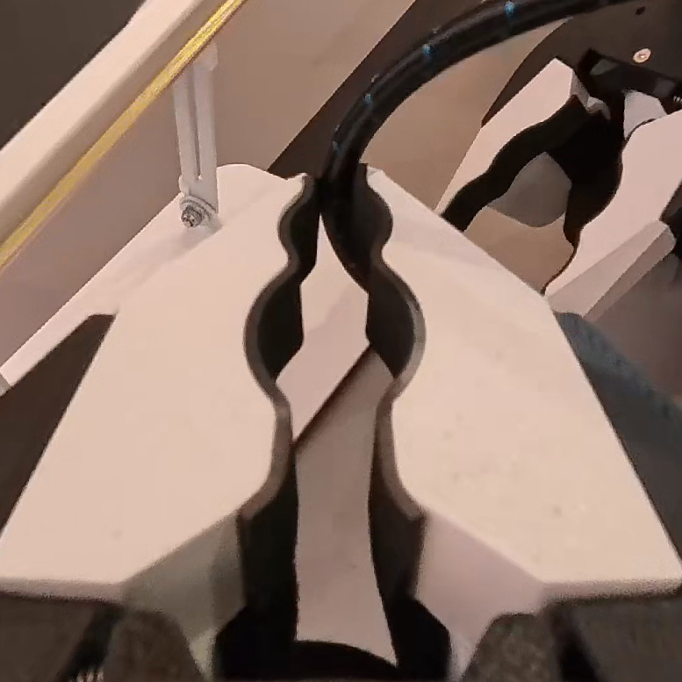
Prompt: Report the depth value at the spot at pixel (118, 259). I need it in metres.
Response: 0.408 metres

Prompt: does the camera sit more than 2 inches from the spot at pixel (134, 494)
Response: yes

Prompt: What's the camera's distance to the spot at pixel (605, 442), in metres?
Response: 0.079 metres

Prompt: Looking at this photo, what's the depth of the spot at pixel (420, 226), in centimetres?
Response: 11.2 centimetres

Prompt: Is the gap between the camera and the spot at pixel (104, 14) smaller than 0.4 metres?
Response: yes

